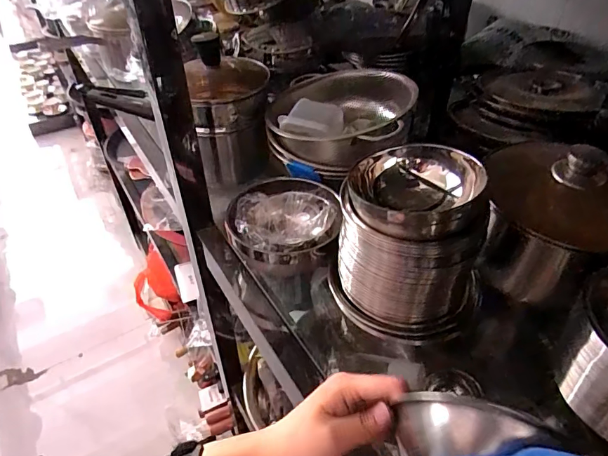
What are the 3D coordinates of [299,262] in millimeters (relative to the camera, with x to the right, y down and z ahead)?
(-6, 43, 527)

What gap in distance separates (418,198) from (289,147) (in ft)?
0.745

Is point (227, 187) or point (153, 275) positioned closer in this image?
point (227, 187)

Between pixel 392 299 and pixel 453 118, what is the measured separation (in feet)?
1.292

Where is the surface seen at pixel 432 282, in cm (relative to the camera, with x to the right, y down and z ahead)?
(12.1, 5.1, 40.2)

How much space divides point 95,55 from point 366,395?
120.3 cm

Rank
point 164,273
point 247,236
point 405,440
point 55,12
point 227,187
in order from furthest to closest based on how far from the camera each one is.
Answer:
point 164,273 > point 55,12 > point 227,187 > point 247,236 > point 405,440

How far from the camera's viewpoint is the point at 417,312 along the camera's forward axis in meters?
0.430

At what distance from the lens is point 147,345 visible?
1644 mm

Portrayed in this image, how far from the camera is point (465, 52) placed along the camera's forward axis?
3.050ft

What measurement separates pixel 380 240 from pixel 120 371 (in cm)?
153.4

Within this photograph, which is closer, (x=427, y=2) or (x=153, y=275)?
(x=427, y=2)

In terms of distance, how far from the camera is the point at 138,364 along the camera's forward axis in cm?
163.3

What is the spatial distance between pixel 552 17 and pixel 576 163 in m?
0.788

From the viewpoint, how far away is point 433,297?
0.416 metres

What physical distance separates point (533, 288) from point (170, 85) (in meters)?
0.893

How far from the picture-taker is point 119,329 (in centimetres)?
174.8

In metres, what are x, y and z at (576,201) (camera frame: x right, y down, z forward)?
(0.321, -0.031, 0.501)

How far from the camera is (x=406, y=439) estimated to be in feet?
0.890

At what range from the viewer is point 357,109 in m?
0.697

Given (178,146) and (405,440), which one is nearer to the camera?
(405,440)

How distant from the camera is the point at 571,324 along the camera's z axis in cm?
40.4

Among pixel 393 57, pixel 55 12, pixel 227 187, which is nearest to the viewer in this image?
pixel 227 187
